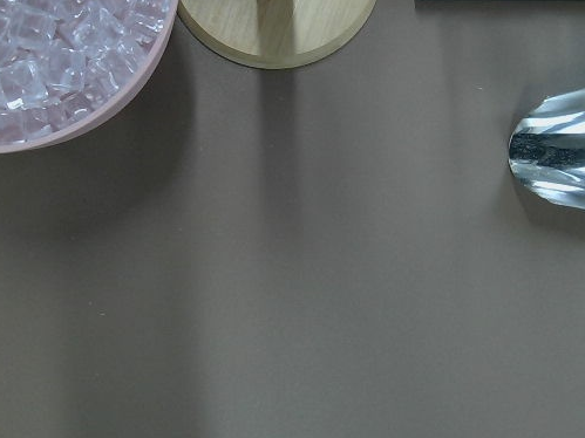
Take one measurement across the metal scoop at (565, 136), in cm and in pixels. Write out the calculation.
Physical size ≈ 7.5 cm
Opposite edges: (565, 94), (565, 205)
Size in the image = 205 − 94 = 111 px
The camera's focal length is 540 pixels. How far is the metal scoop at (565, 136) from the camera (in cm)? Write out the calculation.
Distance from the camera = focal length × physical size ÷ size in the image = 540 × 7.5 ÷ 111 = 36.5 cm
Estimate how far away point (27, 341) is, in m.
0.360
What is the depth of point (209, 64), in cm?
37.8
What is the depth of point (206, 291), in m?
0.365
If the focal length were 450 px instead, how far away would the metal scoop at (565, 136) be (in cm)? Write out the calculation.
Distance from the camera = focal length × physical size ÷ size in the image = 450 × 7.5 ÷ 111 = 30.4 cm
